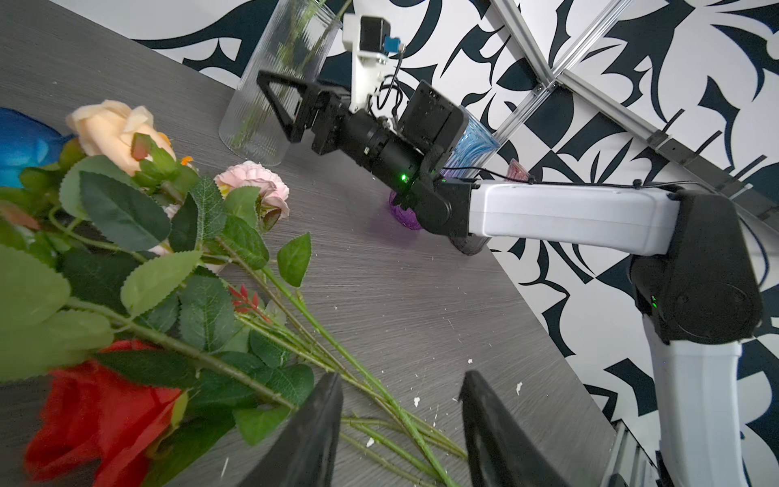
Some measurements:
For alignment with the red rose, the direction of travel is left.
I need to move sideways to line up with the green stem at <396, 406>, and the move is 0.1 cm left.
In the gripper frame, the vertical correction needed to align with the red rose is 3.4 cm down.
Moving straight along its axis, the tool tip reaches the level of the red rose after 1.3 cm.
